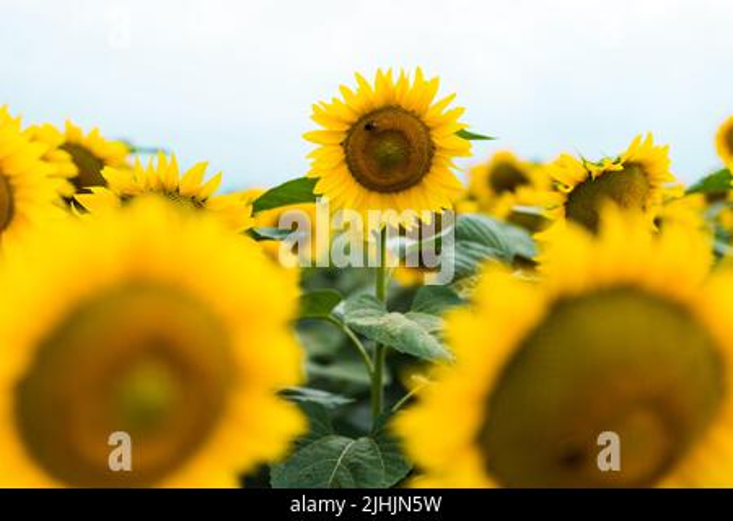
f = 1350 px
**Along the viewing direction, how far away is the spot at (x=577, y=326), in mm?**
1068 mm

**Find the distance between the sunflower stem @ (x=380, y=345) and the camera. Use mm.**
1856 mm

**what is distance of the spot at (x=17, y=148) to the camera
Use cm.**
169.6 cm

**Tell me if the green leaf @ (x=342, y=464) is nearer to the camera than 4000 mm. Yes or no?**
Yes

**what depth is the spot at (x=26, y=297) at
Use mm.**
1001 mm

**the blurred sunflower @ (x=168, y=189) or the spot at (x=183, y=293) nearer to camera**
The spot at (x=183, y=293)

